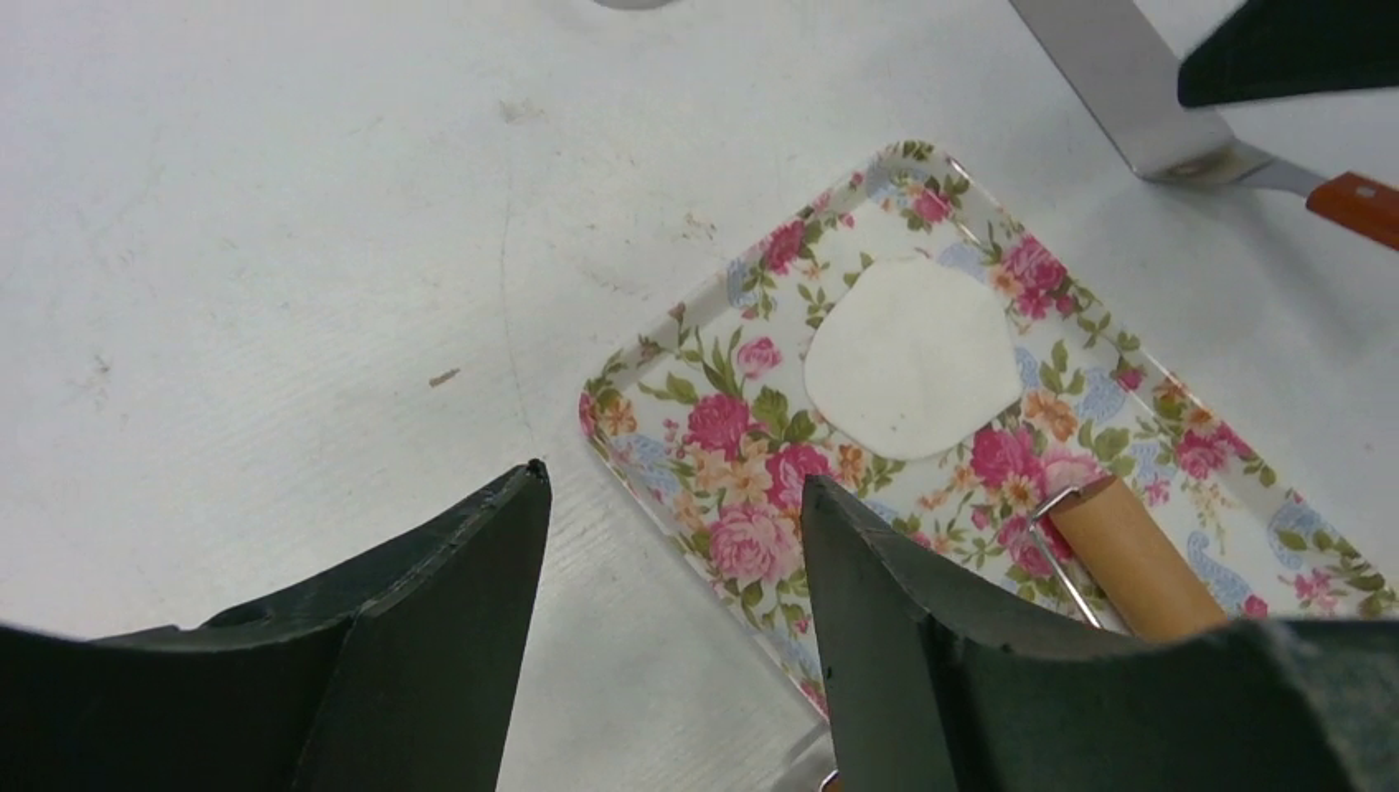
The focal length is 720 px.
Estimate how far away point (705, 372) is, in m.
0.30
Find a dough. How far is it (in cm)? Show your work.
Position in the image: (911, 355)
Edge pixels: (843, 299), (987, 422)
Span in pixels = √((987 − 843)² + (422 − 299)²) = 189 px
True span ≈ 8.1 cm
Distance = focal length × true span ÷ span in pixels = 720 × 8.1 ÷ 189 = 30.9 cm
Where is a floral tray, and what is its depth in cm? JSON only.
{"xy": [706, 429], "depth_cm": 28.9}
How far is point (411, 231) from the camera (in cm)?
30.0
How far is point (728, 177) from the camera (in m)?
0.33
